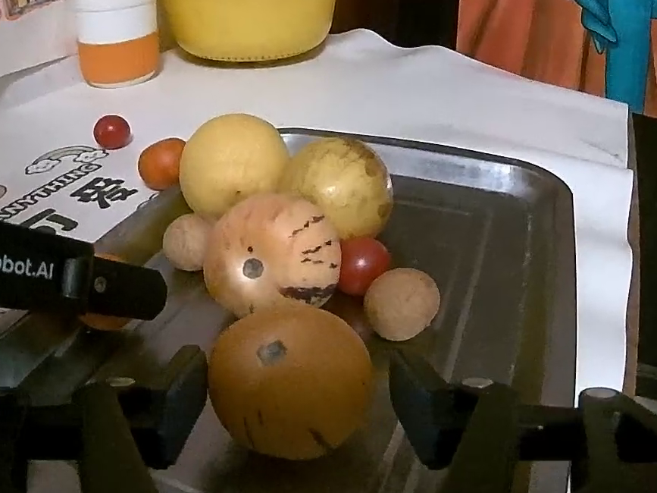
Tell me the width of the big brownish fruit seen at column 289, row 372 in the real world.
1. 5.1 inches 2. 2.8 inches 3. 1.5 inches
3.

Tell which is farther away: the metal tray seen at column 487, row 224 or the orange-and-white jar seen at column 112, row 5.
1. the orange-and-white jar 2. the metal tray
1.

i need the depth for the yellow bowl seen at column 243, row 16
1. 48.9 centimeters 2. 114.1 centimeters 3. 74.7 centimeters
1.

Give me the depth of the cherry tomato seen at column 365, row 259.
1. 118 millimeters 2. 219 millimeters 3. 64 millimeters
2.

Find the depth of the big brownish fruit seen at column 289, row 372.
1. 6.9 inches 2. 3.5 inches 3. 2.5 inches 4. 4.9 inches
4.

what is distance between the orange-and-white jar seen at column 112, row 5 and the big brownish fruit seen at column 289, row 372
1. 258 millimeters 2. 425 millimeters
2.

